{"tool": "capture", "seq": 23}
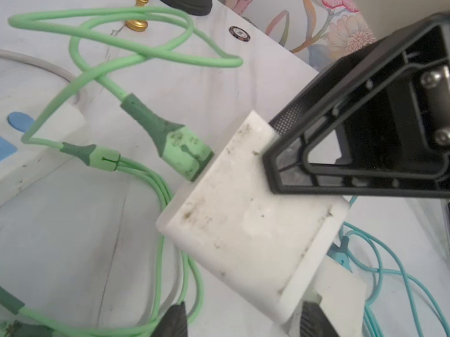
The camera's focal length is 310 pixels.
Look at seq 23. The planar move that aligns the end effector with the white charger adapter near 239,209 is 0.2 cm to the left and 2.5 cm up.
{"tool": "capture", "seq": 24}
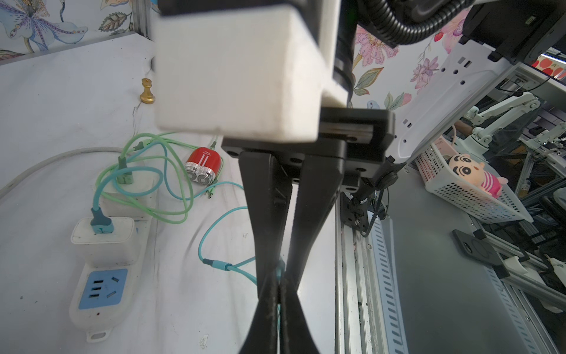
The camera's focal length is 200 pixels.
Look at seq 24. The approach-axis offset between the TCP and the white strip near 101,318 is 5.2 cm.
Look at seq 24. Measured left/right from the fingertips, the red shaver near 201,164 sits 13.9 cm to the left.
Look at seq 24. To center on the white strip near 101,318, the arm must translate left.
